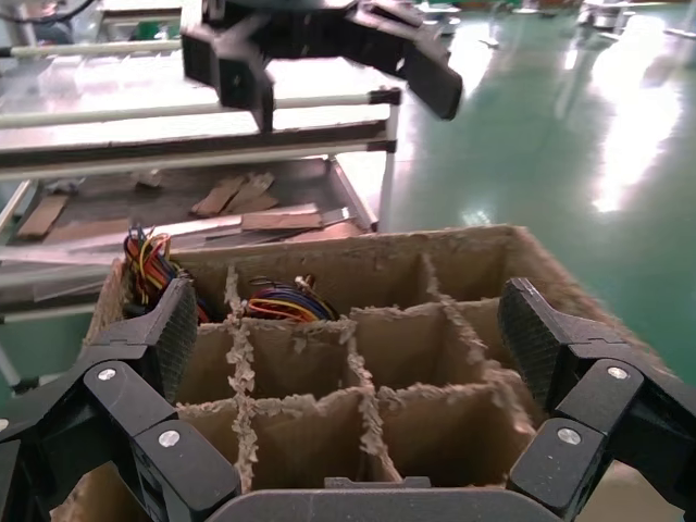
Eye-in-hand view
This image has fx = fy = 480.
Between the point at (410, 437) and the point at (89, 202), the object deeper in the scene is the point at (89, 202).
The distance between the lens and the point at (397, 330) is 42 centimetres.
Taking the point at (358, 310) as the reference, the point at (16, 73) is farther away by 89 centimetres.
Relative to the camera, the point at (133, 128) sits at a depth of 104 centimetres.
